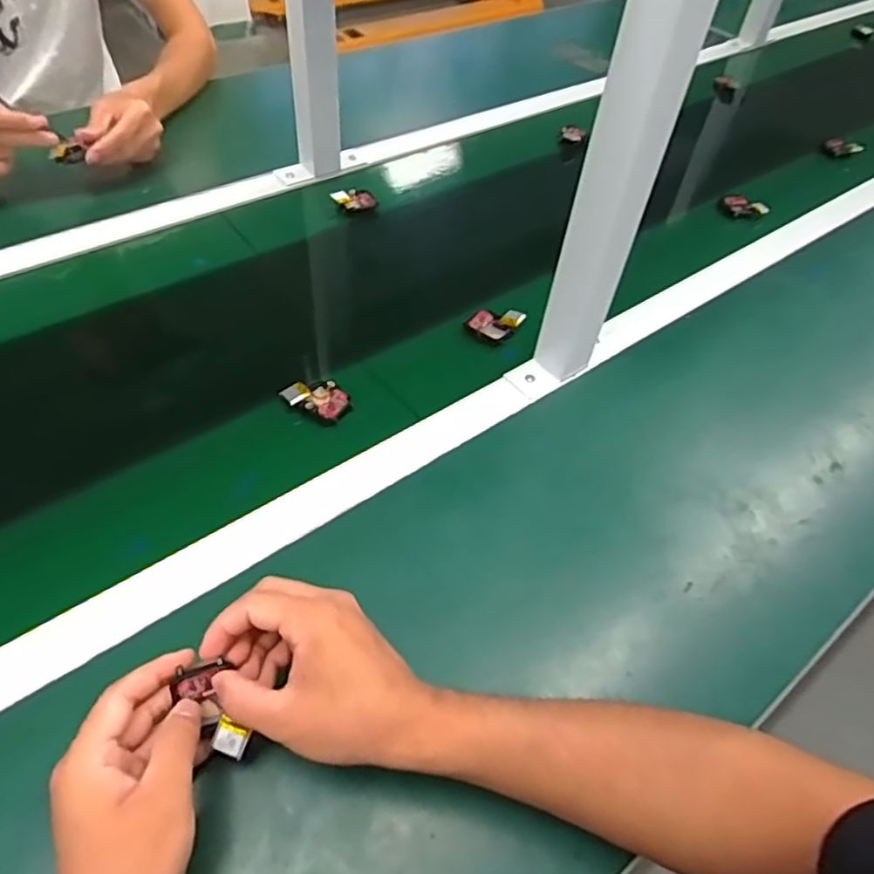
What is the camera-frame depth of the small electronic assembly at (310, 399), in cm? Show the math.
Opposite edges: (291, 385), (348, 412)
True size parallel to the image plane ~ 5.6 cm
Size in pixels = sqrt((348 - 291)**2 + (412 - 385)**2) = 63 px
Focal length ~ 650 px
Distance = focal length * true size / size in pixels = 650 * 5.6 / 63 = 57.8 cm
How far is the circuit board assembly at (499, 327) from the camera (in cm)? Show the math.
Opposite edges: (465, 322), (523, 323)
True size parallel to the image plane ~ 6.0 cm
Size in pixels = sqrt((523 - 465)**2 + (323 - 322)**2) = 58 px
Distance = focal length * true size / size in pixels = 650 * 6.0 / 58 = 67.2 cm
